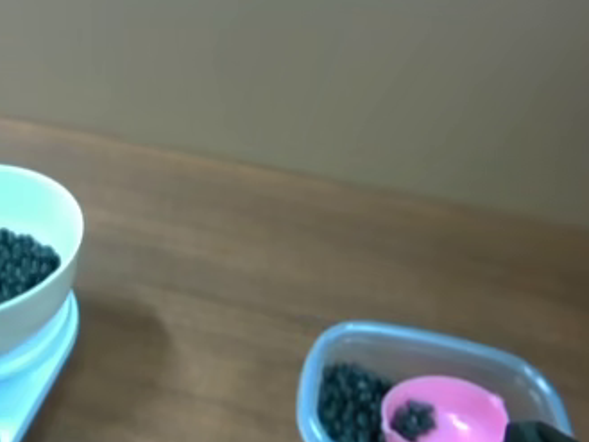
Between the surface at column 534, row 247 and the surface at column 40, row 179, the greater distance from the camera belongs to the surface at column 534, row 247.
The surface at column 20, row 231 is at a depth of 17.5 inches.
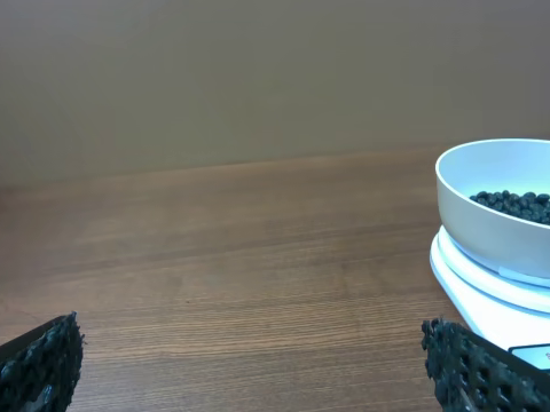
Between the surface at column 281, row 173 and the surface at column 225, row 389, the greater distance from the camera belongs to the surface at column 281, row 173.
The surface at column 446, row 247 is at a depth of 12.9 inches.
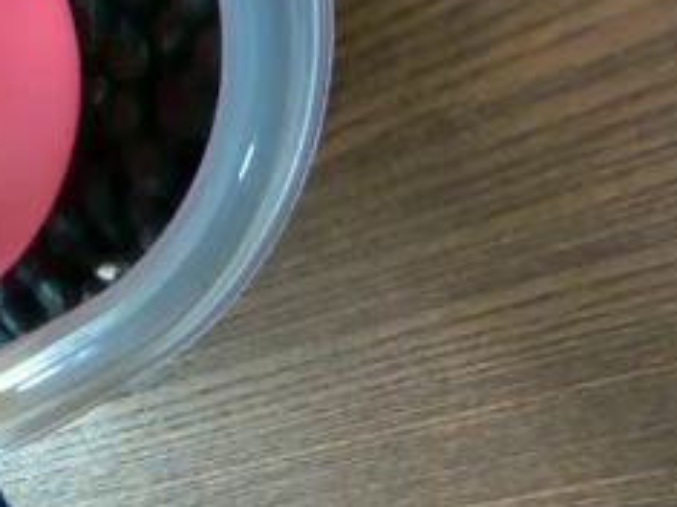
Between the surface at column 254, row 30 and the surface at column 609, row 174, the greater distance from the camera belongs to the surface at column 609, row 174.
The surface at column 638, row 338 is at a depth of 6.5 inches.
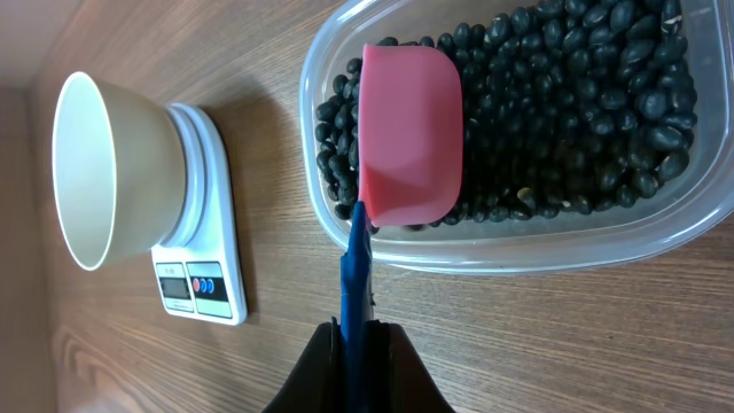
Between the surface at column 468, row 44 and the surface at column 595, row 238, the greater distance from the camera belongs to the surface at column 468, row 44.
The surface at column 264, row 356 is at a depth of 13.4 inches.
